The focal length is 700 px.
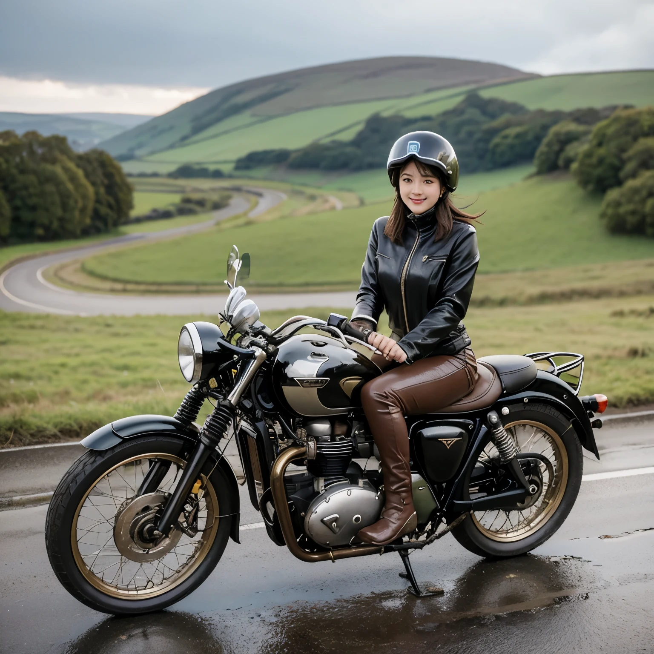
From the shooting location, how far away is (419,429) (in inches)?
142

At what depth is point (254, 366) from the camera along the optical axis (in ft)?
10.6

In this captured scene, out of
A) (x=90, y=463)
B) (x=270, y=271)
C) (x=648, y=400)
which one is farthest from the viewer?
(x=270, y=271)

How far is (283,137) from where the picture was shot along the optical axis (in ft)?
221

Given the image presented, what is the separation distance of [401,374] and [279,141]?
65.7 m

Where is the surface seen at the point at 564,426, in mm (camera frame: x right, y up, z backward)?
(1372, -576, -4059)

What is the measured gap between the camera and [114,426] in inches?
130

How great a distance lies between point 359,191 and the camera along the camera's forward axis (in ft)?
210

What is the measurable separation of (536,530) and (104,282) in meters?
42.4

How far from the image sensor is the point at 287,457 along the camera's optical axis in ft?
10.8

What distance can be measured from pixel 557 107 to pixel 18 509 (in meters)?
71.0

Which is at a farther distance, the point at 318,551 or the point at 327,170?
the point at 327,170

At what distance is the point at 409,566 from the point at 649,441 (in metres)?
3.49

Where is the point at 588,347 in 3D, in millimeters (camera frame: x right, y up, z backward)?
(4752, -367, -12773)

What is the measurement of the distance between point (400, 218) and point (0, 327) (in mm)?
21868

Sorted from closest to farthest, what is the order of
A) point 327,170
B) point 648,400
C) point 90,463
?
1. point 90,463
2. point 648,400
3. point 327,170

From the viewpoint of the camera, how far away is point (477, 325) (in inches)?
724

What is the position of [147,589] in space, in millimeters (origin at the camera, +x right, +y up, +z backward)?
(-899, -1320, -3531)

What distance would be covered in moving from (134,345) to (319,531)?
14439 millimetres

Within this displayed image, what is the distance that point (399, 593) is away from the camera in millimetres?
3709

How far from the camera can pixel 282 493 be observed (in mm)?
3295

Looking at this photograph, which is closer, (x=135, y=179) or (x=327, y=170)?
(x=135, y=179)
